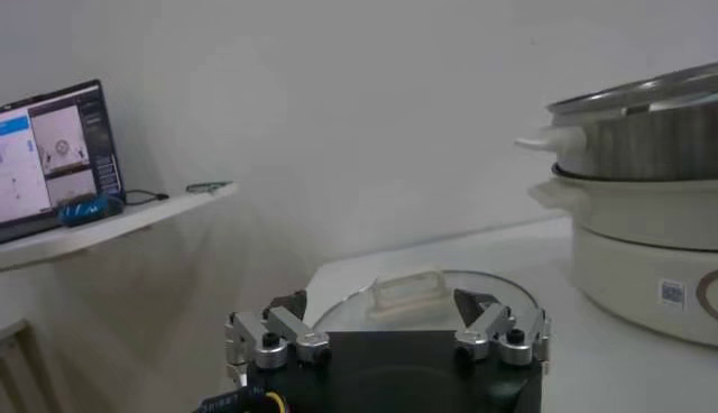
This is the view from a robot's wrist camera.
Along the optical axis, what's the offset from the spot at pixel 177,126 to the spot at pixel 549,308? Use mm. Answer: -363 millimetres
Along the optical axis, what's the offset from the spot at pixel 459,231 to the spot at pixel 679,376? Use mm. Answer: -455 millimetres
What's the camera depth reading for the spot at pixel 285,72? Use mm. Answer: 721 millimetres
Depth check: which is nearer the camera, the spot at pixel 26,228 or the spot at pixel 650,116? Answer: the spot at pixel 650,116
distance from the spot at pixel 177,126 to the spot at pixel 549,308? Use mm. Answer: 762 millimetres
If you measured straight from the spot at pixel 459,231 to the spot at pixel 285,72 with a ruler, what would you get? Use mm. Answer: 466 millimetres
